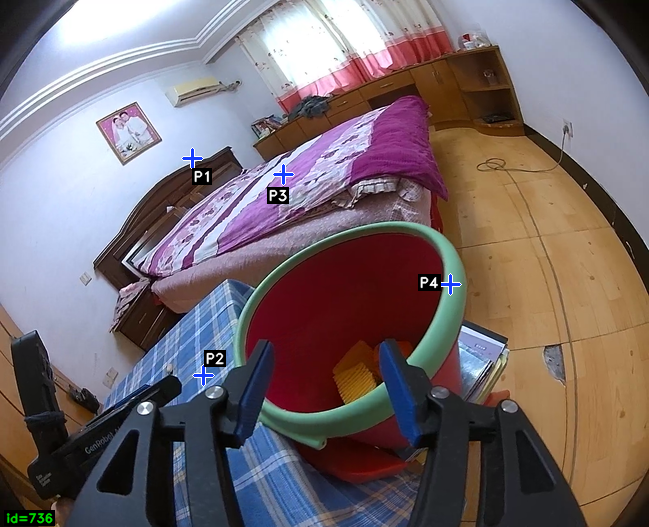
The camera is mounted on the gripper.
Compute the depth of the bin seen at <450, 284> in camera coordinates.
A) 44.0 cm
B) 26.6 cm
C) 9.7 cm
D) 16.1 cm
D) 16.1 cm

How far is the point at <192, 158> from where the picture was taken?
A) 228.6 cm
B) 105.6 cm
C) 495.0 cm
A) 228.6 cm

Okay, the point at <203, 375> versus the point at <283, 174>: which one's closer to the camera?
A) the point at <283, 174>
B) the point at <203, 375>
B) the point at <203, 375>

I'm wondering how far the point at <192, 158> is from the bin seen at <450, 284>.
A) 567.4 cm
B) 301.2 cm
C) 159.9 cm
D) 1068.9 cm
B) 301.2 cm

